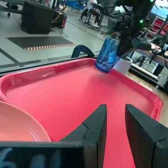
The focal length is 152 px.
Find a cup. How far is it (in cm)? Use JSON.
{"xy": [107, 53], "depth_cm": 54.1}
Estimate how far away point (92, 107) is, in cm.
40.5
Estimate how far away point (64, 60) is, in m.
0.550
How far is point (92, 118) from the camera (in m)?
0.080
